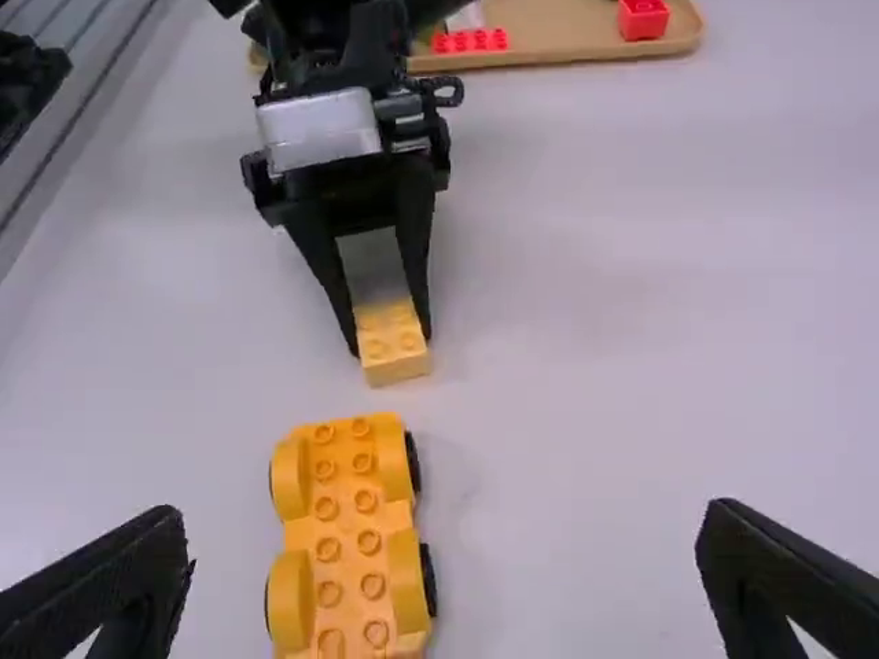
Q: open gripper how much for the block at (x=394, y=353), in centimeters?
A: Something like 3.2 cm.
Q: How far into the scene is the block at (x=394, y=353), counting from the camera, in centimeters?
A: The block at (x=394, y=353) sits about 25.8 cm away.
